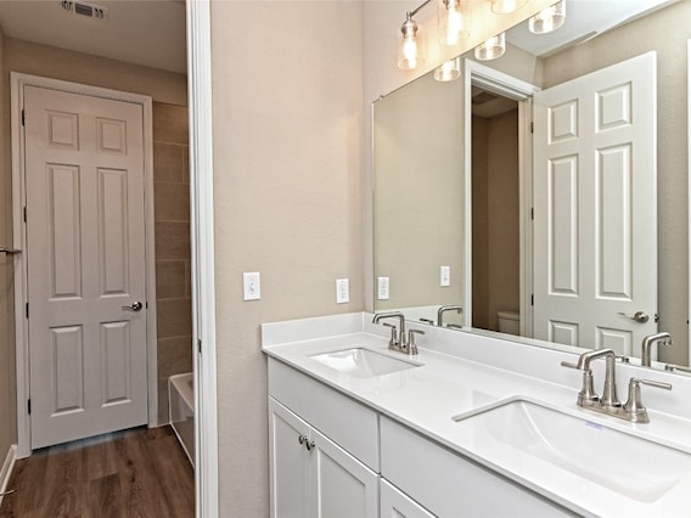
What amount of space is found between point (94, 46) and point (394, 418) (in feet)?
9.69

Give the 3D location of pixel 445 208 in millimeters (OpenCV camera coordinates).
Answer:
(407, -205, 1726)

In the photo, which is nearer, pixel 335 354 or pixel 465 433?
pixel 465 433

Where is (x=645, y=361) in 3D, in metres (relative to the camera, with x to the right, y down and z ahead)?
(0.75, 0.26, 1.08)

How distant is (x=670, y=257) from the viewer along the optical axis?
3.53ft

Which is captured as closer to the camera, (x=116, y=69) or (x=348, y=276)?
(x=348, y=276)

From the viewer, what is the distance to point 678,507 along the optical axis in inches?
26.1

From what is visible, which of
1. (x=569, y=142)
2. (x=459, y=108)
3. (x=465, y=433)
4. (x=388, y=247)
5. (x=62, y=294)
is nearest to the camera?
(x=465, y=433)

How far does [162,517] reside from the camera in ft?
6.53

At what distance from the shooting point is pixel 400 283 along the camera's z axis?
190 cm

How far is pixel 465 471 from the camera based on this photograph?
871mm

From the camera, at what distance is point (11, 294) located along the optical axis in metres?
2.46

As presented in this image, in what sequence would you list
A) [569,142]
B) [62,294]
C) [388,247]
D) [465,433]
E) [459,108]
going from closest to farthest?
[465,433]
[569,142]
[459,108]
[388,247]
[62,294]

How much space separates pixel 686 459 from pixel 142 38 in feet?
10.3

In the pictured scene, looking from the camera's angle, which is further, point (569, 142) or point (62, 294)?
point (62, 294)

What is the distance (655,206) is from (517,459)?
75 cm

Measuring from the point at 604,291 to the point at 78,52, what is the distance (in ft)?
10.6

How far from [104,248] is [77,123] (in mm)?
828

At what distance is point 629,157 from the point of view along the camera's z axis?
1.14 m

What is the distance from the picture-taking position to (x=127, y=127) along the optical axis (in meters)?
2.85

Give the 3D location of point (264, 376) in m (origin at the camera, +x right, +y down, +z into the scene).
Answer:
(-0.34, 0.49, 1.73)

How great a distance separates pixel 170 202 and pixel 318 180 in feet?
5.27

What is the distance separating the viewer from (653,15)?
3.60ft
